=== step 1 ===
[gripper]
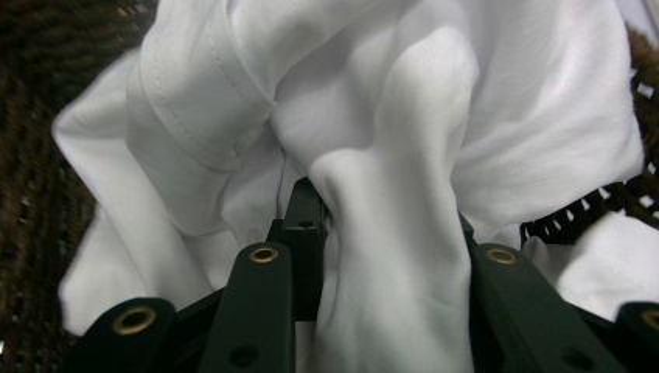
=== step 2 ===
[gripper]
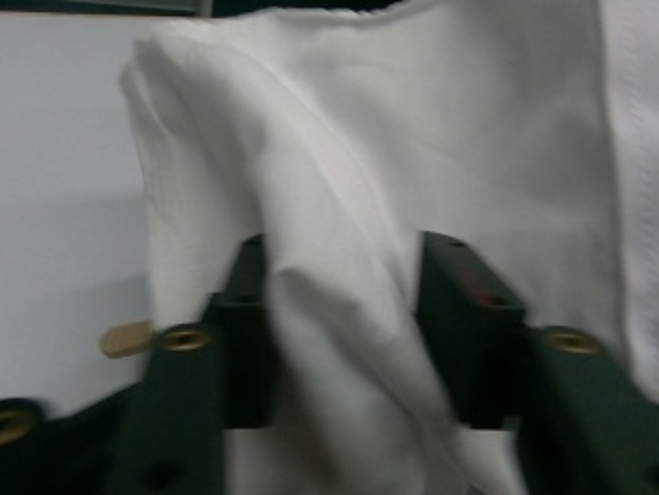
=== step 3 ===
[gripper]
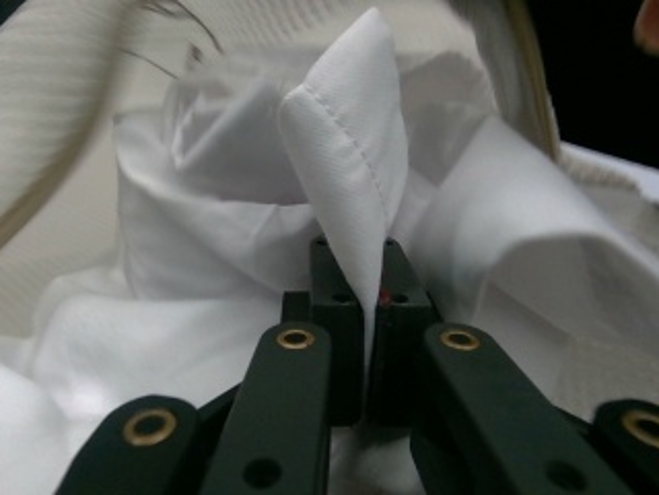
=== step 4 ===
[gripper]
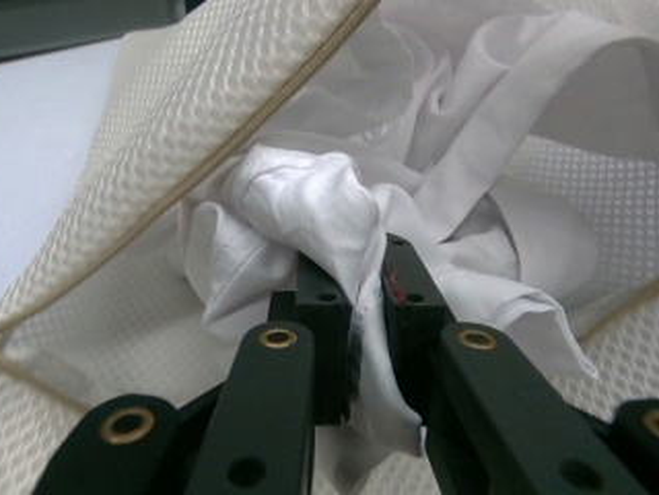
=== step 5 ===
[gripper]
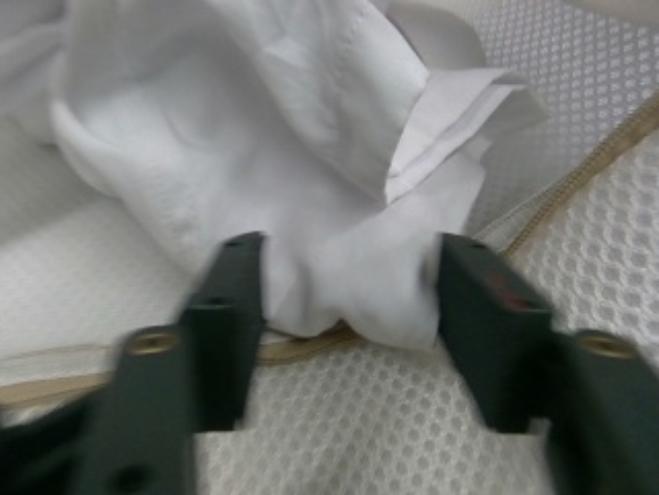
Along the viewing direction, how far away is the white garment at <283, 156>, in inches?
4.4
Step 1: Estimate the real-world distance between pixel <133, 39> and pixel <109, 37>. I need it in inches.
0.6
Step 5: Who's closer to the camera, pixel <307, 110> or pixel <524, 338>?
pixel <524, 338>
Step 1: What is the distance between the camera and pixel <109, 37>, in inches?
9.0
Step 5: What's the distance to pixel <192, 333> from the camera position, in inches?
2.8
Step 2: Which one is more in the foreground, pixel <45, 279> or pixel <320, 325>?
pixel <320, 325>
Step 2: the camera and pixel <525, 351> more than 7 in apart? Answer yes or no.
No
